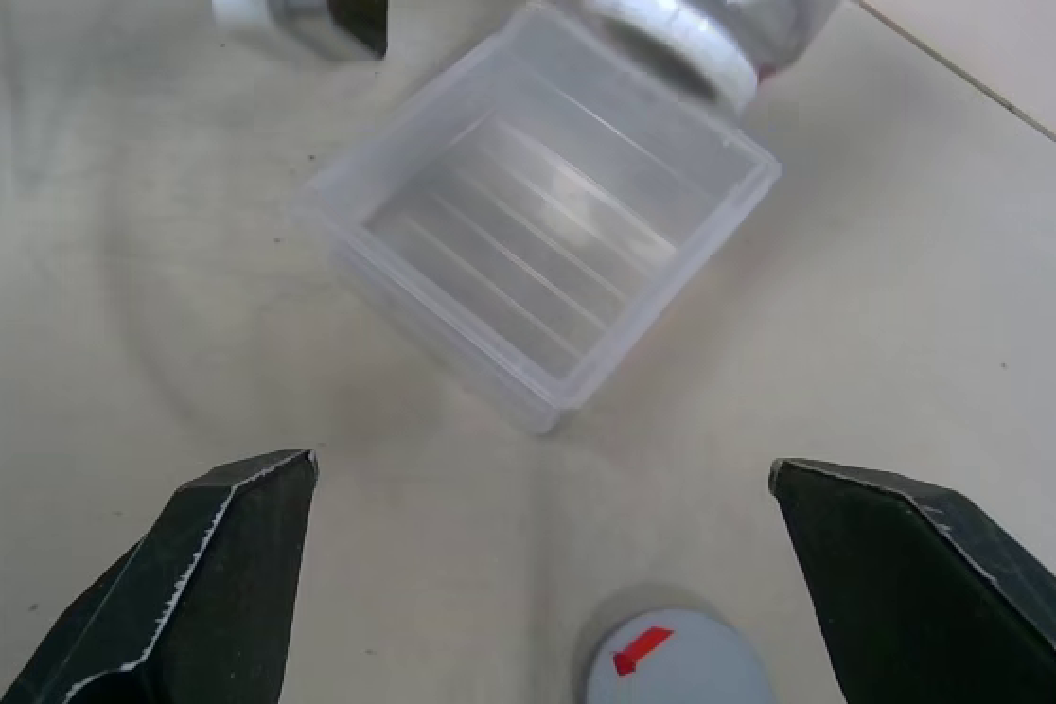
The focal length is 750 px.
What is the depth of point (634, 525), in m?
0.209
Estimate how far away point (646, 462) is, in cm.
21.6
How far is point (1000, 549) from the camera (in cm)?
6.8
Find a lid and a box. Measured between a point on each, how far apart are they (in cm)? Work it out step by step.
Lid: pixel (680, 703), depth ≈ 18.9 cm
Box: pixel (534, 237), depth ≈ 24.0 cm
Gap in the image plane ≈ 13.4 cm
Depth gap = 24.0 - 18.9 = 5.1 cm
Total distance = √(gap in the image plane² + depth gap²) = √(13.4² + 5.1²) = 14.3 cm
